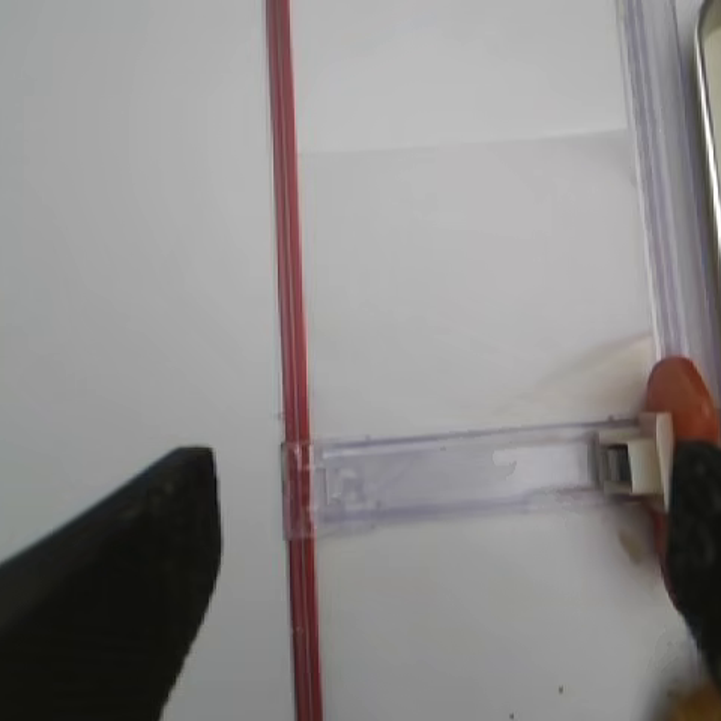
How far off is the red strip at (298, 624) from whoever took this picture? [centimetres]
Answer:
30.6 centimeters
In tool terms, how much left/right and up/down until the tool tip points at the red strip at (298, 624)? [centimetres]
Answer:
left: 5.7 centimeters / down: 15.6 centimeters
